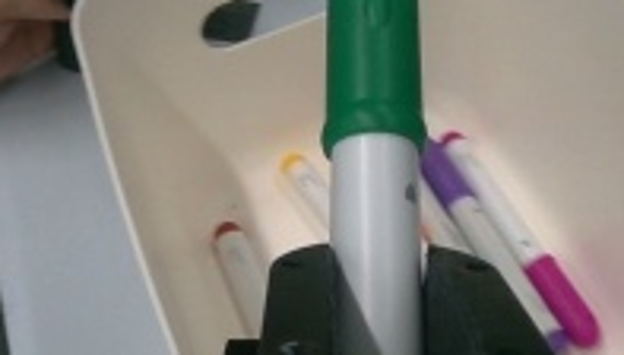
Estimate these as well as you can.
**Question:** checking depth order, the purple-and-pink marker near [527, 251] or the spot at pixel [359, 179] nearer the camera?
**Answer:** the spot at pixel [359, 179]

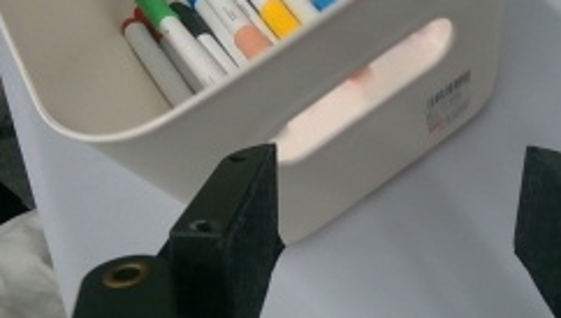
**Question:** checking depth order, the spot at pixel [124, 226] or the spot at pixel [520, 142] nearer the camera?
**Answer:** the spot at pixel [520, 142]

